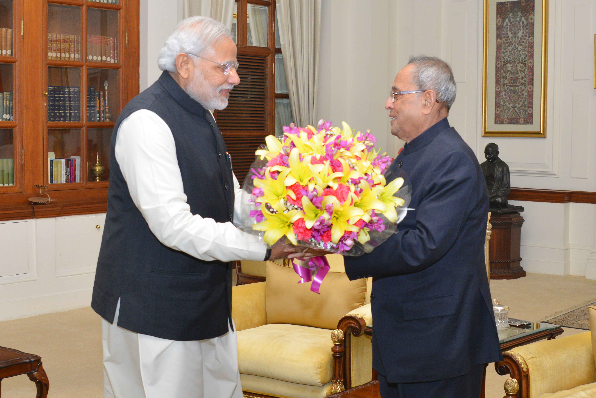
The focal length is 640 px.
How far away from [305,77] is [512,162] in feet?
9.15

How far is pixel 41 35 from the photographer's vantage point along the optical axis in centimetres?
552

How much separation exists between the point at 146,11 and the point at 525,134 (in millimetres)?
4655

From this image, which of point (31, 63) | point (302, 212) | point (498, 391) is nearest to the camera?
point (302, 212)

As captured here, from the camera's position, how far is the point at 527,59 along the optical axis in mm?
7703

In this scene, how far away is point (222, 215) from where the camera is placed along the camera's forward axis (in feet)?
6.77

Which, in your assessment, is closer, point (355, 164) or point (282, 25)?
point (355, 164)

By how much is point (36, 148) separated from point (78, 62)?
87 centimetres

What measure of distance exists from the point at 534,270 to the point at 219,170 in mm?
6470

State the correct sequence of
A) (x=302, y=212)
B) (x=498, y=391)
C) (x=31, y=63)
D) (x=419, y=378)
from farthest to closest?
(x=31, y=63) > (x=498, y=391) > (x=419, y=378) > (x=302, y=212)

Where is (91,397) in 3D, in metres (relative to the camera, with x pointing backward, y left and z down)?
(-3.66, 1.18, 1.14)

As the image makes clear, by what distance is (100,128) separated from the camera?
5.99 meters

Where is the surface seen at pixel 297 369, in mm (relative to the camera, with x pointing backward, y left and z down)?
(-3029, 4, 811)

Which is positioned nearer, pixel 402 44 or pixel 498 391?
pixel 498 391

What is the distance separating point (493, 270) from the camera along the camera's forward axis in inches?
287

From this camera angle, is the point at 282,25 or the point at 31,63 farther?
the point at 282,25

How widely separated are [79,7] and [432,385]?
5.04 metres

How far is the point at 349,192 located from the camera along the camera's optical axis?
1581 millimetres

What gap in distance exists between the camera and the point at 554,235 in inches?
296

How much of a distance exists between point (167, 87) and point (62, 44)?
413cm

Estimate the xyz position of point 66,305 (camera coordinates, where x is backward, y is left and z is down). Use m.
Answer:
(-5.69, 2.07, 0.95)

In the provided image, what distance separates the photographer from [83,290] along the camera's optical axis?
19.1 ft

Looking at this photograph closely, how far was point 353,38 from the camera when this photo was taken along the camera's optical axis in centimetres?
777
